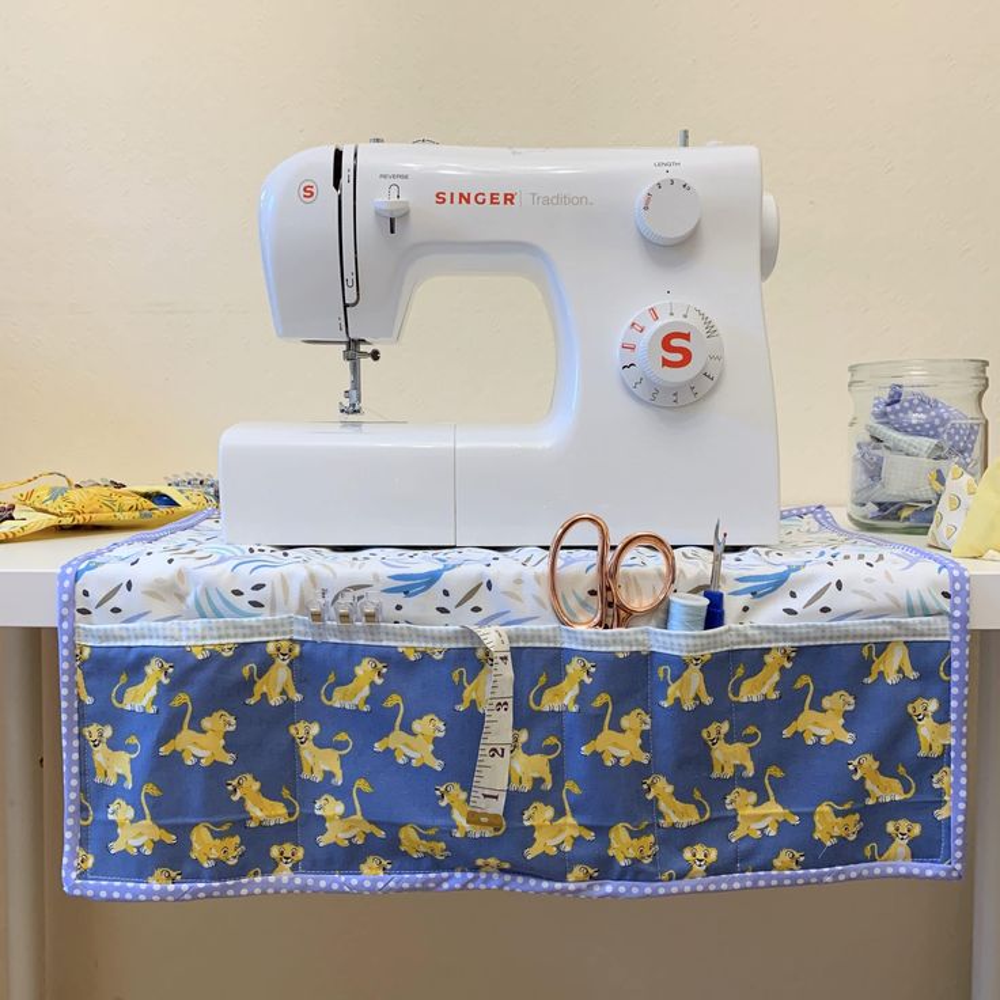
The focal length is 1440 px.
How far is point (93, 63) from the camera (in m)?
1.20
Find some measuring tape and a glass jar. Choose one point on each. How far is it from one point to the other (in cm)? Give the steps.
Measuring tape: at (493, 735), depth ≈ 79.3 cm
Glass jar: at (912, 438), depth ≈ 99.7 cm
Gap across the image ≈ 33.6 cm
Depth gap = 99.7 − 79.3 = 20.4 cm
Distance = √(gap across the image² + depth gap²) = √(33.6² + 20.4²) = 39.3 cm
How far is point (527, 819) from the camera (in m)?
0.80
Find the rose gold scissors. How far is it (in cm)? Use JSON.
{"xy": [609, 575], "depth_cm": 80.8}
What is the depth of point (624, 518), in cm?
87.4
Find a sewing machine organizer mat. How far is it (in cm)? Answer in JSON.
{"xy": [576, 779], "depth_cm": 80.2}
